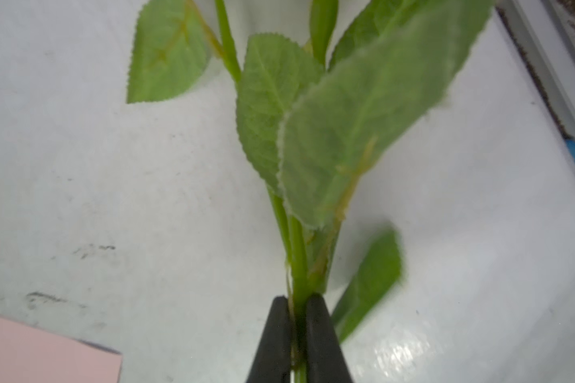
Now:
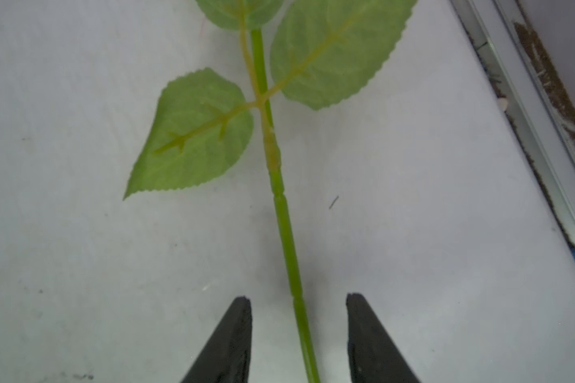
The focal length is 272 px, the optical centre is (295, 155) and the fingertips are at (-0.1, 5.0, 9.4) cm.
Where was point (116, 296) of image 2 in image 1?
[128, 181]
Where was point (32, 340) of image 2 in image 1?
[66, 218]
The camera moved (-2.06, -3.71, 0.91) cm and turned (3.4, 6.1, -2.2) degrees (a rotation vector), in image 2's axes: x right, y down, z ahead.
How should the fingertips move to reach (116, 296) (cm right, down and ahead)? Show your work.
Same point in image 1: (128, 181)
Lens distortion: small
With the camera's turn undone = (128, 181) rotated by (-3.4, -6.1, 2.2) degrees = (82, 192)
Shift in y = 192 − 296 = -104 px
Pixels from centre = 192 − 155 = 37 px
Depth = (focal length × move down − pixels from centre × move ahead) ÷ shift = (272 × (-3.71) − 37 × 0.91) ÷ (-104) = (-1009.12 − 33.67) ÷ (-104) = -1042.79 ÷ (-104) = 10.0 cm
Right of the camera ≈ -6.6 cm
Down from the camera ≈ 4.9 cm
Offset = (right, down, depth) − fingertips = (-6.6, 4.9, 10.0) − (-0.1, 5.0, 9.4) = (-6.5, -0.1, 0.6) cm
Would closing now pinch that exact spot? no
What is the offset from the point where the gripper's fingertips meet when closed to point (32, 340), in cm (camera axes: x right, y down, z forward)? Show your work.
Same point in image 1: (66, 218)
Lens distortion: small
With the camera's turn undone = (66, 218) rotated by (-3.4, -6.1, 2.2) degrees = (4, 232)
Shift in y = 232 − 340 = -108 px
Pixels from centre = 232 − 155 = 77 px
Depth = (focal length × move down − pixels from centre × move ahead) ÷ shift = (272 × (-3.71) − 77 × 0.91) ÷ (-108) = (-1009.12 − 70.07) ÷ (-108) = -1079.19 ÷ (-108) = 10.0 cm
Right of the camera ≈ -9.7 cm
Down from the camera ≈ 6.4 cm
Offset = (right, down, depth) − fingertips = (-9.7, 6.4, 10.0) − (-0.1, 5.0, 9.4) = (-9.6, 1.4, 0.6) cm
Would closing now pinch that exact spot? no
